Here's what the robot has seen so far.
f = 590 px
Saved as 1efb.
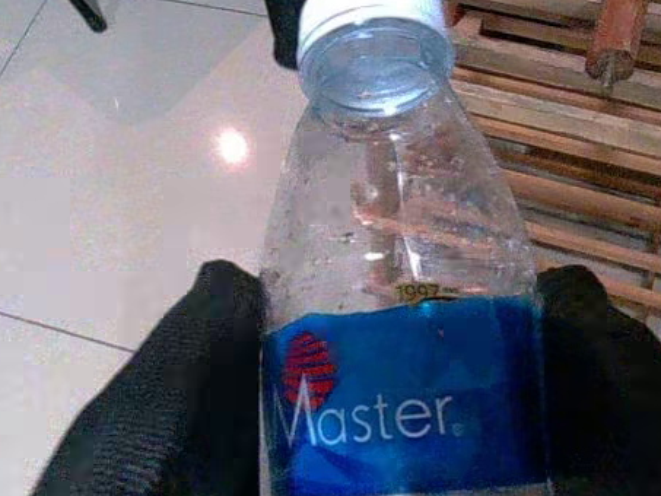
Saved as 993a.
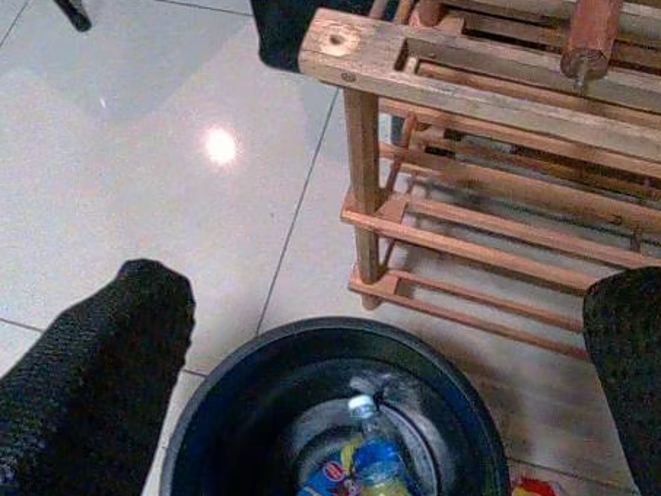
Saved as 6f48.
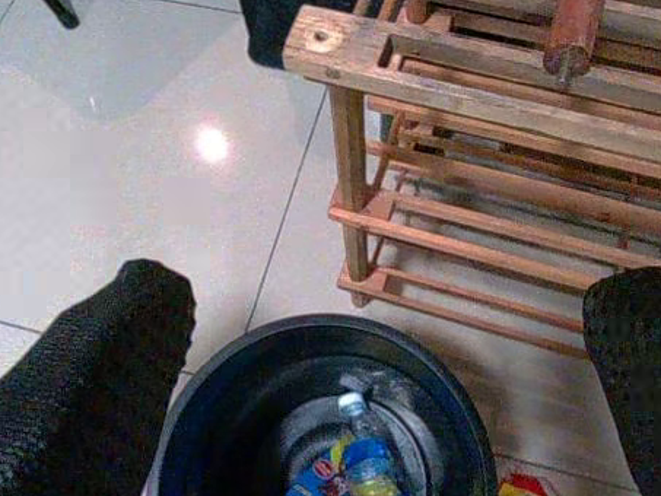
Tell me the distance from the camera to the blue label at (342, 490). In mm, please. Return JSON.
{"answer_mm": 633}
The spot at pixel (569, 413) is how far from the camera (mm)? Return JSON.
{"answer_mm": 679}
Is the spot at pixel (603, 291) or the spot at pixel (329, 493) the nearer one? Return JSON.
{"answer": "spot at pixel (603, 291)"}
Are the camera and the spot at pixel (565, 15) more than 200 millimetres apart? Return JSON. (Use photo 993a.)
{"answer": true}
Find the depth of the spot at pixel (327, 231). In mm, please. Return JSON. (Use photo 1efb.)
{"answer_mm": 89}
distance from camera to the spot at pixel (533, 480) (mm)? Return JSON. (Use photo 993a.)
{"answer_mm": 642}
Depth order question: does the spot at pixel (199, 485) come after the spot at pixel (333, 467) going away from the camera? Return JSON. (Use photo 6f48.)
{"answer": false}
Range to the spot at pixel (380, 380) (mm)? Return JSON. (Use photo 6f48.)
{"answer_mm": 622}
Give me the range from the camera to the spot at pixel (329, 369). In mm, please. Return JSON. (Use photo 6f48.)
{"answer_mm": 623}
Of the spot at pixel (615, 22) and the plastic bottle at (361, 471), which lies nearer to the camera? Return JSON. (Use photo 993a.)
{"answer": "spot at pixel (615, 22)"}
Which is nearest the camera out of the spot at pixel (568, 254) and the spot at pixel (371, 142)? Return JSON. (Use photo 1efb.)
{"answer": "spot at pixel (371, 142)"}
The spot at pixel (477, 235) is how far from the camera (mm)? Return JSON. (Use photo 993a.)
{"answer_mm": 777}
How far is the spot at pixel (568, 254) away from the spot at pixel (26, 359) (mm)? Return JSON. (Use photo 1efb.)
{"answer_mm": 728}
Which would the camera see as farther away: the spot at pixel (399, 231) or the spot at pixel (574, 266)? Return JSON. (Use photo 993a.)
{"answer": "spot at pixel (574, 266)"}
